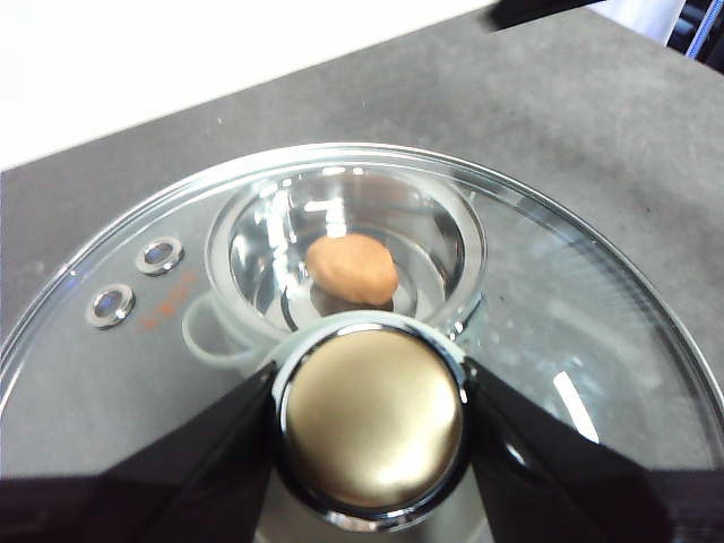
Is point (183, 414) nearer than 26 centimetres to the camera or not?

No.

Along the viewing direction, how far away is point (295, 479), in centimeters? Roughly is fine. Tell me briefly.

Approximately 10 centimetres.

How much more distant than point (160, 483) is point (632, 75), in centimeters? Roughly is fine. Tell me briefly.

Around 78 centimetres, I think.

